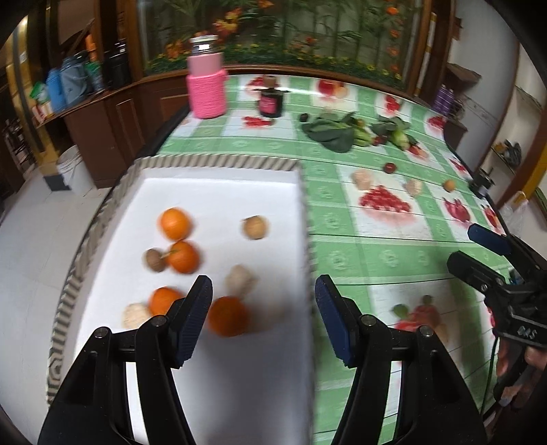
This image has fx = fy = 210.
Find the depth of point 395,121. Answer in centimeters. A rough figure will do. The depth is 39 centimeters.
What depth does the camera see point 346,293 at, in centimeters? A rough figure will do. Looks like 18 centimeters.
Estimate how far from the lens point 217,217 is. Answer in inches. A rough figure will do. Roughly 9 inches.
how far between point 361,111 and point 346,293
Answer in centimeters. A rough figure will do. Around 52 centimeters.
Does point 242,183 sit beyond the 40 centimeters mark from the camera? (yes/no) no
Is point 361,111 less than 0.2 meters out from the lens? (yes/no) no
